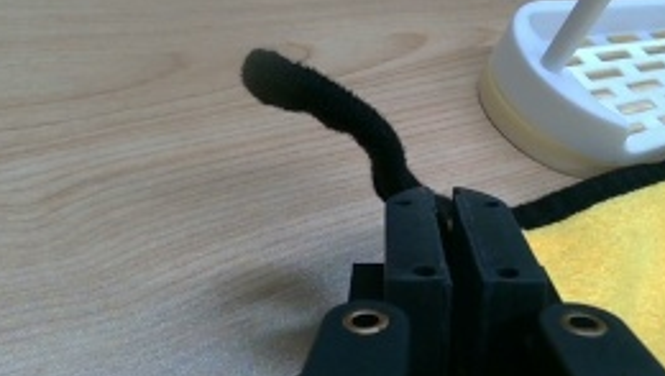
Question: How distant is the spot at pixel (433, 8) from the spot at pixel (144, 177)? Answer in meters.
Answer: roughly 0.147 meters

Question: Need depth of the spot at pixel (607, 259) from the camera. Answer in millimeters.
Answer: Somewhere near 155 millimeters.

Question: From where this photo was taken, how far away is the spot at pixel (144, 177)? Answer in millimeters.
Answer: The depth is 142 millimeters.

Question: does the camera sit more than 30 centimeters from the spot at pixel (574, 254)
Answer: No

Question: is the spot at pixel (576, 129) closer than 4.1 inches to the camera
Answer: No

